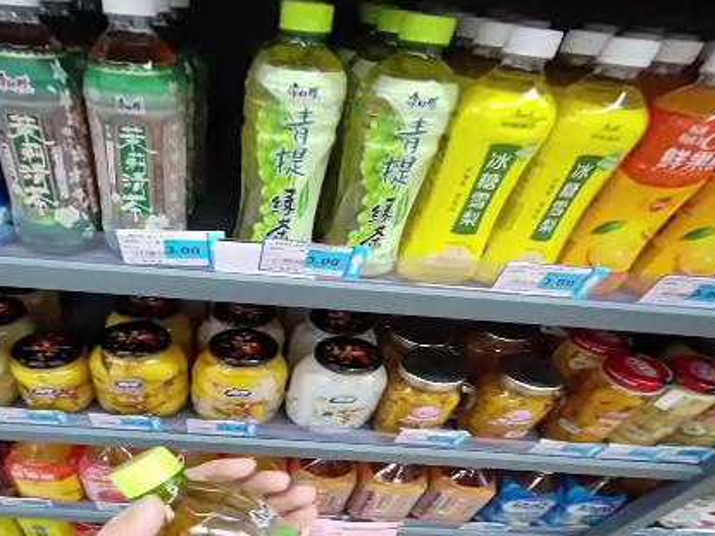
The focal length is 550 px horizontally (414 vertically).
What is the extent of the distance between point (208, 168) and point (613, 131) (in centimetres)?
31.6

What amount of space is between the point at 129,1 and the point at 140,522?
36.5 centimetres

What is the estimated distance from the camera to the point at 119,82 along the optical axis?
339 millimetres

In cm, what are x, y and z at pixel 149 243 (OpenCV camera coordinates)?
(-15.6, -2.4, 40.2)

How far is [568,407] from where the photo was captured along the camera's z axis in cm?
65.2

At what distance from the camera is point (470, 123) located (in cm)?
39.0

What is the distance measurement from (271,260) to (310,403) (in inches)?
9.91

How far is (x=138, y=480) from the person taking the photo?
0.21 meters

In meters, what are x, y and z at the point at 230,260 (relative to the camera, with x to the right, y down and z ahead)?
(-0.098, -0.007, 0.418)

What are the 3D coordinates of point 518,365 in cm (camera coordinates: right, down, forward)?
(17.1, 14.3, 61.4)

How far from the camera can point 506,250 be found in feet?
1.51

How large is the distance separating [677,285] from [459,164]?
230 mm

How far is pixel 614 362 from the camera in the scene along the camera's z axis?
0.61m

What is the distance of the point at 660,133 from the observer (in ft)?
1.39

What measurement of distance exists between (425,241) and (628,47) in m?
0.18

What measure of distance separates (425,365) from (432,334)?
93mm

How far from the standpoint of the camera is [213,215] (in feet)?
1.76

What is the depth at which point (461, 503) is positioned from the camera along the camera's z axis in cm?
75.0
